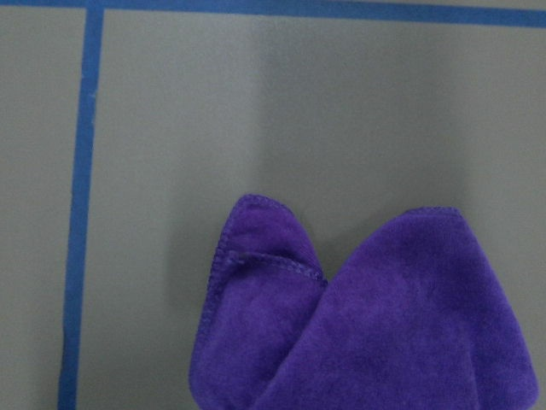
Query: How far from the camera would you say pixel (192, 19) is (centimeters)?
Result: 22 centimeters
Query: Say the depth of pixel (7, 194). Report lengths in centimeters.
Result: 21 centimeters
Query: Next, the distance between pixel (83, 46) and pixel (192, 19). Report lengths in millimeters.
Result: 62 millimeters
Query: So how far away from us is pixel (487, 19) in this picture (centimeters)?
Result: 22 centimeters
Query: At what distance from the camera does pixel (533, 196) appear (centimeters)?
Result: 21 centimeters
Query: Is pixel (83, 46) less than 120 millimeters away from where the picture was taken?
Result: No
